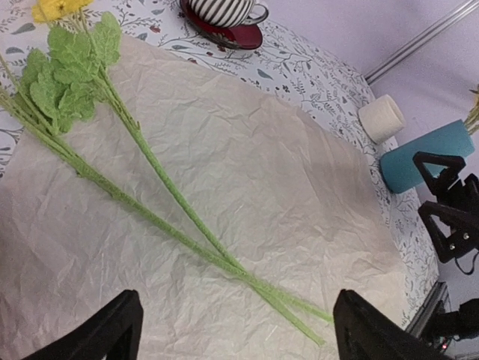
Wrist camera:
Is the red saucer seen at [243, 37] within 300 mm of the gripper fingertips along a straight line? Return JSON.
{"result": false}
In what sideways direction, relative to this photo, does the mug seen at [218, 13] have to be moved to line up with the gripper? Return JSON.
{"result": "right"}
